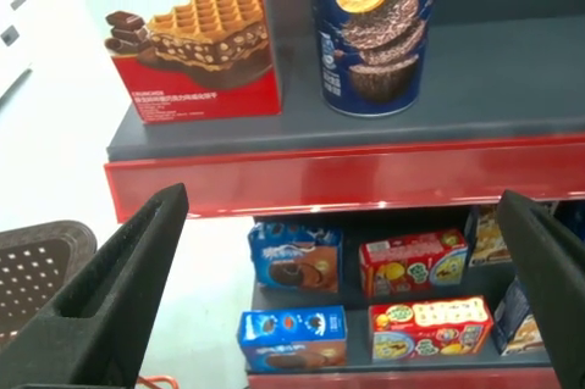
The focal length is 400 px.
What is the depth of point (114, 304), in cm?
8.3
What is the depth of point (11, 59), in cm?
186.0
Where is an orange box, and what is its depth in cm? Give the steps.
Pixel: (430, 328)
Endpoints: (372, 333), (492, 323)
Span in pixels = √((492 - 372)² + (333 - 323)²) = 120 px
Actual span ≈ 13.8 cm
Distance = focal length · actual span / span in pixels = 400 · 13.8 / 120 = 46.0 cm
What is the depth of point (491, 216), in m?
0.526
